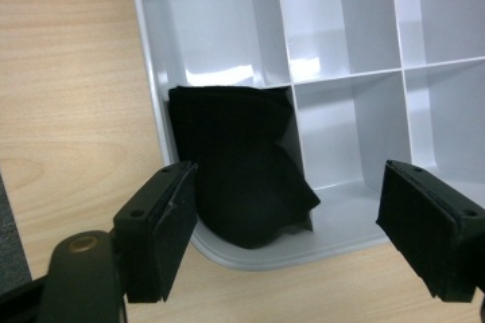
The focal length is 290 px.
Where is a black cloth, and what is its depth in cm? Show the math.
Position in the image: (256, 198)
Opposite edges: (222, 87), (267, 242)
Apparent size = √((267 - 222)² + (242 - 87)²) = 161 px
Actual size ≈ 7.6 cm
Distance = focal length · actual size / apparent size = 290 · 7.6 / 161 = 13.7 cm
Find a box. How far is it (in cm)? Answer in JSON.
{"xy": [342, 49], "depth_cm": 20.1}
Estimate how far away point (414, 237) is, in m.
0.082
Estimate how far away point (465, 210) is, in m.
0.068
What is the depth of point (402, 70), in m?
0.150
